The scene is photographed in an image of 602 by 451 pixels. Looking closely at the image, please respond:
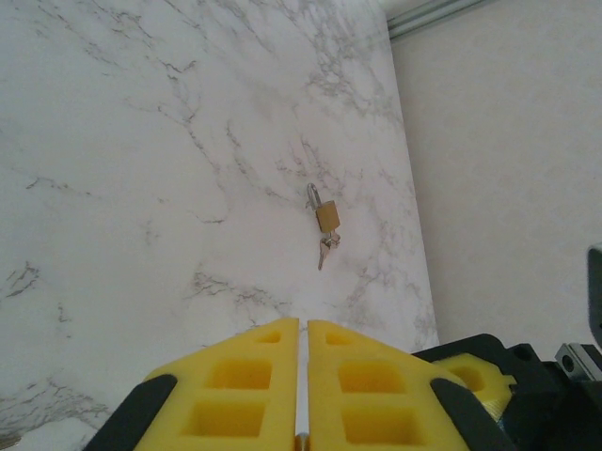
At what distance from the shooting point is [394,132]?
632 millimetres

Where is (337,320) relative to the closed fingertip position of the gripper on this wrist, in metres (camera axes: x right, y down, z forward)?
(0.034, 0.060, 0.245)

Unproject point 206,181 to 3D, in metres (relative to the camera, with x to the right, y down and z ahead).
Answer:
(-0.056, -0.025, 0.222)

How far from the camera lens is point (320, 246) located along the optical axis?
333 mm

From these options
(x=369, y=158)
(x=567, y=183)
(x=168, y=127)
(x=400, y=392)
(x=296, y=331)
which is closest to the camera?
(x=400, y=392)

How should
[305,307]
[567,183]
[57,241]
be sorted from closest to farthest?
1. [57,241]
2. [305,307]
3. [567,183]

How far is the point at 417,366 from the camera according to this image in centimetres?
6.7

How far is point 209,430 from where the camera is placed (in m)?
0.060

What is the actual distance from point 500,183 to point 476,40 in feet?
0.887

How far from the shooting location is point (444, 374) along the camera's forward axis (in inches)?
2.57

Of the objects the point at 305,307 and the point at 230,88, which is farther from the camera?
the point at 305,307

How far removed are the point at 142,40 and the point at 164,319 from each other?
0.148 meters

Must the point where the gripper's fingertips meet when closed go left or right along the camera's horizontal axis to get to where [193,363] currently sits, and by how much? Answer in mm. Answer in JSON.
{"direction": "left", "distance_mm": 21}

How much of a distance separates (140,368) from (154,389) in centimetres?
12.4

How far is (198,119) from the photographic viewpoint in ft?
0.738

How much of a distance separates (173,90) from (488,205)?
623mm

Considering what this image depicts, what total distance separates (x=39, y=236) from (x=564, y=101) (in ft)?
2.462

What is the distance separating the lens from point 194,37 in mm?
232

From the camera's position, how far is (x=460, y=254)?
0.694m

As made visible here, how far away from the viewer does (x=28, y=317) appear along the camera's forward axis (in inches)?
5.23

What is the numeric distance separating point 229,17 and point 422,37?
0.586m

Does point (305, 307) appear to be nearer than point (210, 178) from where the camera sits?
No

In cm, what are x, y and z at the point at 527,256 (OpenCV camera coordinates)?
(40.0, 5.8, 64.2)

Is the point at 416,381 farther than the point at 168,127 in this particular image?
No

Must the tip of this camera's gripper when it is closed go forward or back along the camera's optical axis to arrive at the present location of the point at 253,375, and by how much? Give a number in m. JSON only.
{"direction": "back", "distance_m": 0.024}

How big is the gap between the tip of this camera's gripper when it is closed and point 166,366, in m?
0.038

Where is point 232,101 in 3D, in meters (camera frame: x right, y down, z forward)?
(-0.047, -0.085, 0.257)
